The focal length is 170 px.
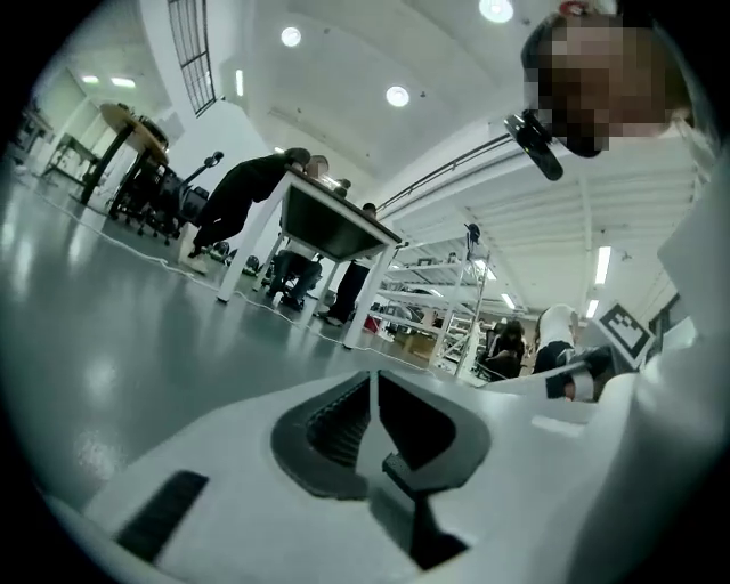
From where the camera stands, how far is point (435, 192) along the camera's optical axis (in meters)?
2.71

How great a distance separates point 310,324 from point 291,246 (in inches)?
44.66

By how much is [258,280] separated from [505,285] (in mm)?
6020

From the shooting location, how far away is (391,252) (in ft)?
3.49

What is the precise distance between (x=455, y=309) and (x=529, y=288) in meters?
4.19

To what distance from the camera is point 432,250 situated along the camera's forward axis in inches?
102.96

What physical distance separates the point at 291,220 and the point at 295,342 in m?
1.16

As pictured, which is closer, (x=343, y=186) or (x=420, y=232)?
(x=343, y=186)

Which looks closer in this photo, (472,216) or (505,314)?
(472,216)

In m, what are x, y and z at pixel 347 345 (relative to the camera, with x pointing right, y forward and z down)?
(-0.129, 0.952, 0.321)

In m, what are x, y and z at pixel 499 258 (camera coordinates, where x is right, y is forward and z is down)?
(2.985, 3.431, -0.707)

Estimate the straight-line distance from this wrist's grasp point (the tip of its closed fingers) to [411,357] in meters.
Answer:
1.61

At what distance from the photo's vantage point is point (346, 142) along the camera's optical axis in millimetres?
5429

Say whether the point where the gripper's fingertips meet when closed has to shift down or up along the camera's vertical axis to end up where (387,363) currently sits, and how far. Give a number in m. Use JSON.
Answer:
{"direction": "down", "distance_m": 0.398}

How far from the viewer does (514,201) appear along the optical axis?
6.799 feet

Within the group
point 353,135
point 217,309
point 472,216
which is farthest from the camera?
point 353,135

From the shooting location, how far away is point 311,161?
4.335 feet

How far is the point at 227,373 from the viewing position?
0.877 ft

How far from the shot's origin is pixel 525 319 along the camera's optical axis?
16.988 feet

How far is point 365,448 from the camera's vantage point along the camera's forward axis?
23.6cm

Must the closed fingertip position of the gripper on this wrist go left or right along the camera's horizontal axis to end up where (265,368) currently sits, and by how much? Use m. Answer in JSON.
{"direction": "left", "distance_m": 0.266}

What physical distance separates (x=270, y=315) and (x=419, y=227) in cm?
393.2

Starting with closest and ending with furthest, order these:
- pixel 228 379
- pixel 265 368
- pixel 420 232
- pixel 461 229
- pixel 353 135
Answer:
pixel 228 379 → pixel 265 368 → pixel 461 229 → pixel 420 232 → pixel 353 135

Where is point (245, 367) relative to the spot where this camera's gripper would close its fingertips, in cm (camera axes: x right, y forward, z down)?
(-29.0, 21.3, 12.7)

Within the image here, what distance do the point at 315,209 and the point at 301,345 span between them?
2.721 ft

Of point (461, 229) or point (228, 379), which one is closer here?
point (228, 379)

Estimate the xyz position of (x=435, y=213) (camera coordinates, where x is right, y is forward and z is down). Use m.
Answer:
(1.231, 3.007, -1.422)
